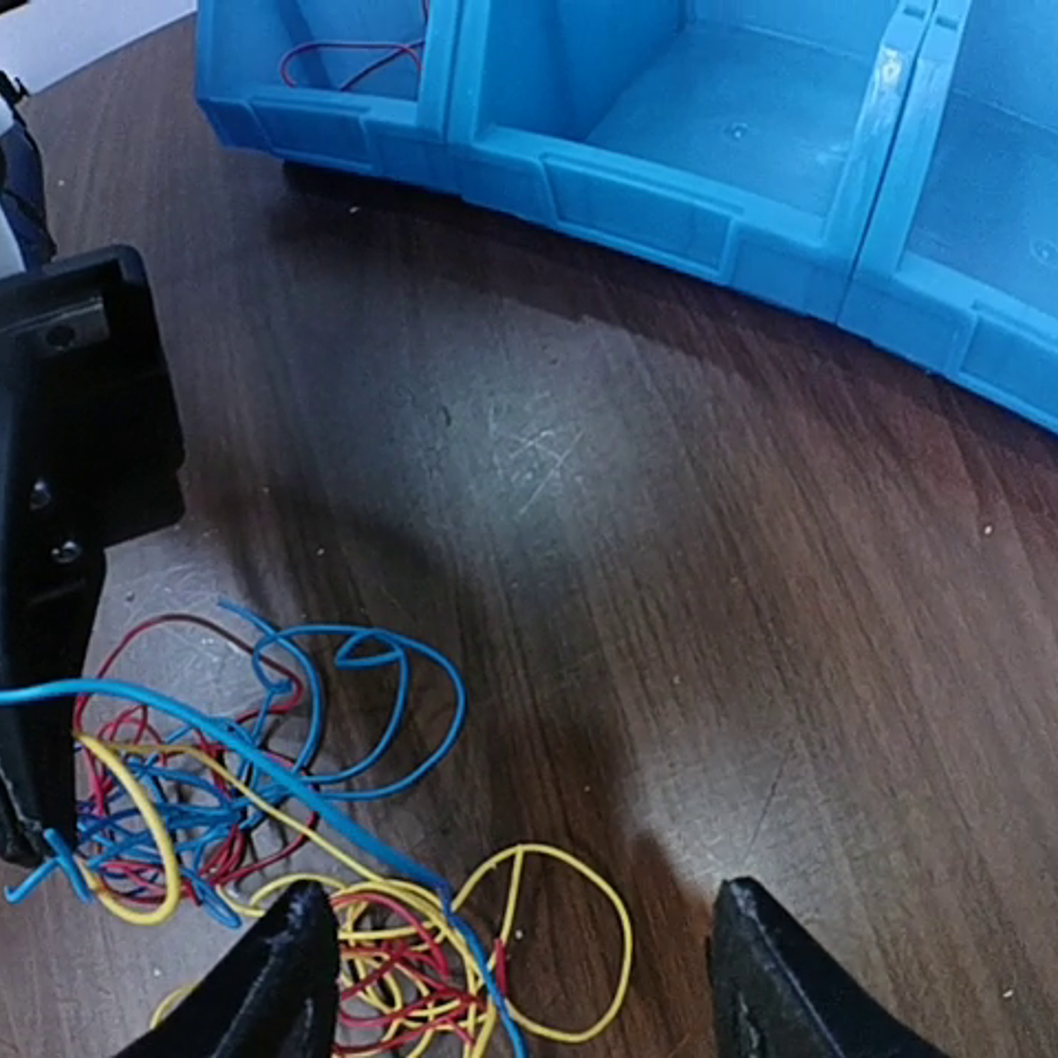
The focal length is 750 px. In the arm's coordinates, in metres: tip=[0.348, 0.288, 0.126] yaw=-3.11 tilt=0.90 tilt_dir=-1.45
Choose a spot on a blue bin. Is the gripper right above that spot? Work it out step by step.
Blue bin: at (708, 137)
Spot straight below the gripper: (570, 902)
Gap right in the picture ≈ 0.082 m
Gap up in the picture ≈ 0.306 m
Picture right, in the arm's axes = (cos(yaw), sin(yaw)) = (cos(-3.11), sin(-3.11)) = (-1.000, -0.032)
Picture up, in the arm's axes = (-sin(yaw), cos(yaw)) = (0.032, -1.000)
Move = gap right × picture right + gap up × picture up = 0.082 × (-1.000, -0.032) + 0.306 × (0.032, -1.000) = (-0.072, -0.309) m
Target = tip + move = (0.348, 0.288) + (-0.072, -0.309) = (0.276, -0.021) m
Length of the move = √((-0.072)² + (-0.309)²) = 0.317 m
Lined up (within 0.02 m)? 0.317 ≥ 0.02, so no
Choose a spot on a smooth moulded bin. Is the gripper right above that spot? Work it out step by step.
Smooth moulded bin: at (360, 111)
Spot straight below the gripper: (570, 902)
Gap right in the picture ≈ -0.065 m
Gap up in the picture ≈ 0.275 m
Picture right, in the arm's axes = (cos(yaw), sin(yaw)) = (cos(-3.11), sin(-3.11)) = (-1.000, -0.032)
Picture up, in the arm's axes = (-sin(yaw), cos(yaw)) = (0.032, -1.000)
Move = gap right × picture right + gap up × picture up = -0.065 × (-1.000, -0.032) + 0.275 × (0.032, -1.000) = (0.074, -0.273) m
Target = tip + move = (0.348, 0.288) + (0.074, -0.273) = (0.422, 0.015) m
Length of the move = √(0.074² + (-0.273)²) = 0.283 m
Lined up (within 0.02 m)? 0.283 ≥ 0.02, so no
